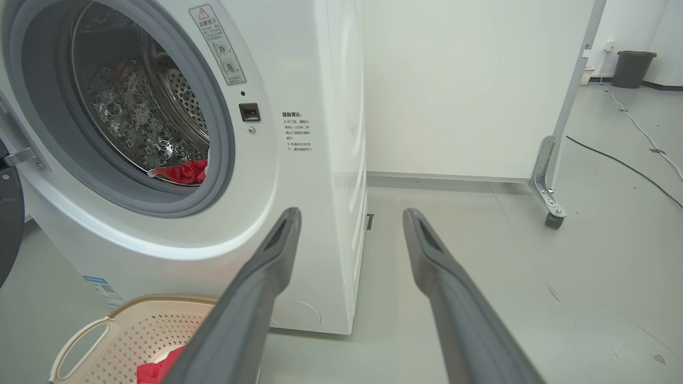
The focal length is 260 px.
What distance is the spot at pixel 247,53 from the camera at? 10.6 inches.
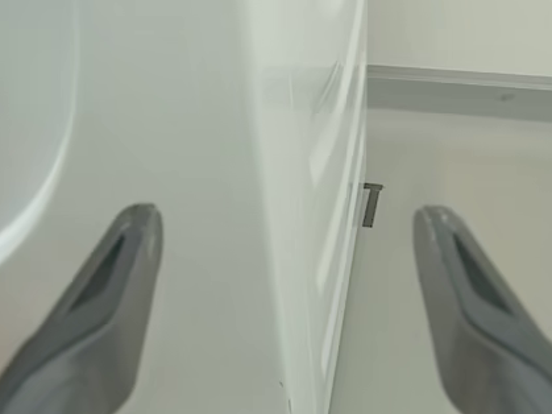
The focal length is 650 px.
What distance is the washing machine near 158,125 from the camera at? 10.3 inches.
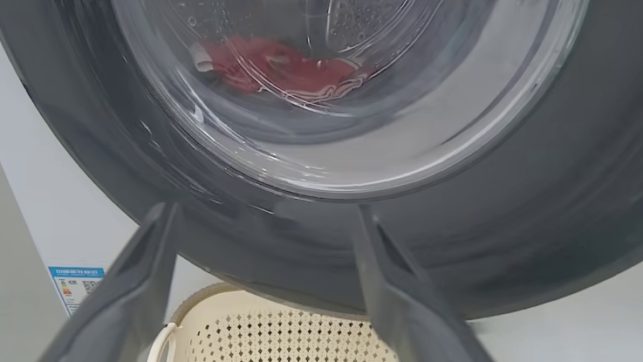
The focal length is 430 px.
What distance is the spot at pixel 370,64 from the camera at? 16.1 inches.
